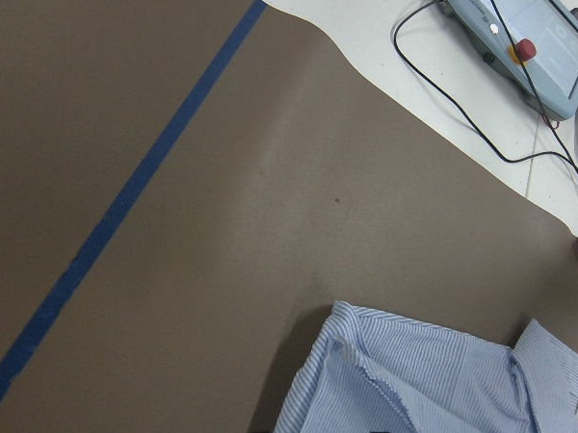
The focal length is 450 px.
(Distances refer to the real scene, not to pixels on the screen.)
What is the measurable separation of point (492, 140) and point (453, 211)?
27.7 centimetres

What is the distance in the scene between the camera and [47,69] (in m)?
0.260

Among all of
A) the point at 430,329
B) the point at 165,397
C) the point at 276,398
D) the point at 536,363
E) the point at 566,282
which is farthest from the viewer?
the point at 566,282

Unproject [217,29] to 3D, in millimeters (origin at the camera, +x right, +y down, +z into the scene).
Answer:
(-51, -134, 321)

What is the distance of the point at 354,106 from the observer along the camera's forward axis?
14.09 inches

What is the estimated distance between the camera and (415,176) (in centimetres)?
36.5

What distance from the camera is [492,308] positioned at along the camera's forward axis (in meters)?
0.360

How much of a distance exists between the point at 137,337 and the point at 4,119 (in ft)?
0.452

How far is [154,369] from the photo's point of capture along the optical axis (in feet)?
0.779

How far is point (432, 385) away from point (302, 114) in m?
0.214

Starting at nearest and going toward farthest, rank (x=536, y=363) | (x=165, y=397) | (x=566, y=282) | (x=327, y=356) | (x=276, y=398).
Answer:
1. (x=165, y=397)
2. (x=276, y=398)
3. (x=327, y=356)
4. (x=536, y=363)
5. (x=566, y=282)

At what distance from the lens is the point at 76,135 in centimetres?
25.6

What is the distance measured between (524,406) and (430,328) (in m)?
0.101

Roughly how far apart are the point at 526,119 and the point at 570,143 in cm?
9.5

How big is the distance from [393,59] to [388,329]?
14.76 inches

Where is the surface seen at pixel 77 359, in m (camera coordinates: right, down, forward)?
(-0.105, 0.071, 0.224)

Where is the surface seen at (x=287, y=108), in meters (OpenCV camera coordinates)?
(-0.001, -0.079, 0.328)

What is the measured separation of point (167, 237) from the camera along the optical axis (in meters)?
0.261

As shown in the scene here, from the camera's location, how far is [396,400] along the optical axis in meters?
0.295

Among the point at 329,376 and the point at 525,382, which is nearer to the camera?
the point at 329,376

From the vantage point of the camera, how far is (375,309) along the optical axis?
310mm

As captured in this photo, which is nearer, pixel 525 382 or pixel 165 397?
pixel 165 397

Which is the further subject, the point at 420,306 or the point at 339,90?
the point at 339,90
